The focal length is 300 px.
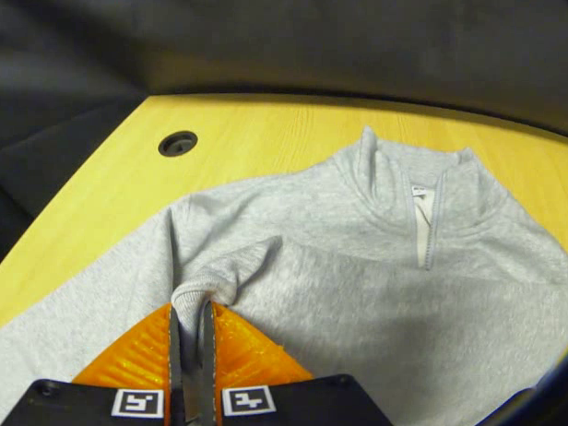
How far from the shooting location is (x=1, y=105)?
0.308m

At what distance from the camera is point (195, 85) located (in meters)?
0.392

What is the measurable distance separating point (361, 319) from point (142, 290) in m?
0.165

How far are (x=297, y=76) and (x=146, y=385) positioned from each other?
1.289ft

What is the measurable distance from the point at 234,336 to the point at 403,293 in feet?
0.491

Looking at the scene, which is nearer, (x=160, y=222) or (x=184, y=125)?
(x=160, y=222)

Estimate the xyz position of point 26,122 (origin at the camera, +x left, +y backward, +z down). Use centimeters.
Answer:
(46.0, -36.3, -18.6)

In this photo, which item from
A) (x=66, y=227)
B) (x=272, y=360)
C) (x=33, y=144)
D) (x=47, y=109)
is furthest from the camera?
(x=33, y=144)

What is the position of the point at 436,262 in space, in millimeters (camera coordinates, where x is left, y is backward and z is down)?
(-132, -223, 48)

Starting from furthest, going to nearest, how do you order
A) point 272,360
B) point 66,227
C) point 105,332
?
1. point 66,227
2. point 105,332
3. point 272,360

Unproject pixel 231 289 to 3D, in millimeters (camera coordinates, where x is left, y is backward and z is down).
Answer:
(31, -184, 57)

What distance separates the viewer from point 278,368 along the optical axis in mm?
91

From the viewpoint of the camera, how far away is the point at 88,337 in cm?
18.0

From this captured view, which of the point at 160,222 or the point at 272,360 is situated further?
the point at 160,222

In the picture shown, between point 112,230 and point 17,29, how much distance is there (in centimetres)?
37.0

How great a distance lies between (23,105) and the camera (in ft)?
1.081

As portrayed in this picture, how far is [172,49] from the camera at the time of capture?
0.320 meters

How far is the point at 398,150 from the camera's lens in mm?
301

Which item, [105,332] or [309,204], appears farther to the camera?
[309,204]

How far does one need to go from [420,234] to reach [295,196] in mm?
123

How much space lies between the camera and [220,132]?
364 millimetres

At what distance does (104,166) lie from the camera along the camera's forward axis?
35.0cm

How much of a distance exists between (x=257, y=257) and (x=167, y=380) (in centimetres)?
14.2
